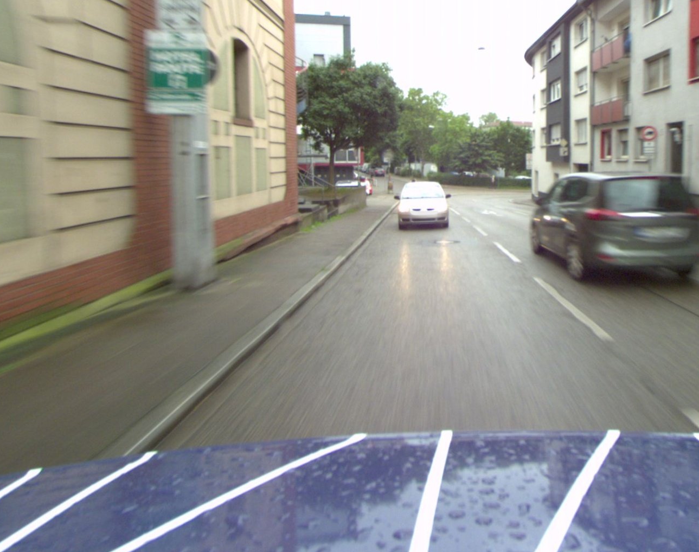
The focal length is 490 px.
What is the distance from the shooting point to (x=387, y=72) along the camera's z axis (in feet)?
80.0

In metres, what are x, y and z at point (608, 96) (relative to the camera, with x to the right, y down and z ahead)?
(13.34, -9.08, 22.38)

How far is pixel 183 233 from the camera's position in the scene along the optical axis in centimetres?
696

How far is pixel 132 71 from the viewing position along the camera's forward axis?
6.61 meters

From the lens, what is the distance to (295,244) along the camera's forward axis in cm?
1290

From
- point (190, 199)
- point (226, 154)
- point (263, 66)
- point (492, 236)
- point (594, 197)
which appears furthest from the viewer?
point (492, 236)

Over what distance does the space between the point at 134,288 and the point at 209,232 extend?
214 cm

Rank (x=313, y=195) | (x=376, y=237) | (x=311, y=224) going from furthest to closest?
1. (x=313, y=195)
2. (x=311, y=224)
3. (x=376, y=237)

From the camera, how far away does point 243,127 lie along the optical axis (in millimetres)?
10278

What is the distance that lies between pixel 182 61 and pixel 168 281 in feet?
9.33

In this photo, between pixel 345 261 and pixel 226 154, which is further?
pixel 345 261

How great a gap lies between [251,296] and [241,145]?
13.3 feet

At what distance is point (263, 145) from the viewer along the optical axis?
38.0ft

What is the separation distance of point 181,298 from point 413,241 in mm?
7622

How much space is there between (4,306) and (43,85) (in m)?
2.10

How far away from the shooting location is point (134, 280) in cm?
707

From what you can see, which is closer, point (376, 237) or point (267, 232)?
point (267, 232)

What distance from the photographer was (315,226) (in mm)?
17191

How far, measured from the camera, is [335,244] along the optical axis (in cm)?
1296

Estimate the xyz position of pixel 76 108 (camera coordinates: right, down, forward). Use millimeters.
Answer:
(-2876, -1849, 5771)

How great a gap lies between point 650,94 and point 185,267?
58.1 ft

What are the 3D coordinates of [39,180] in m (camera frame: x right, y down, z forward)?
(-2.91, -0.98, 5.39)
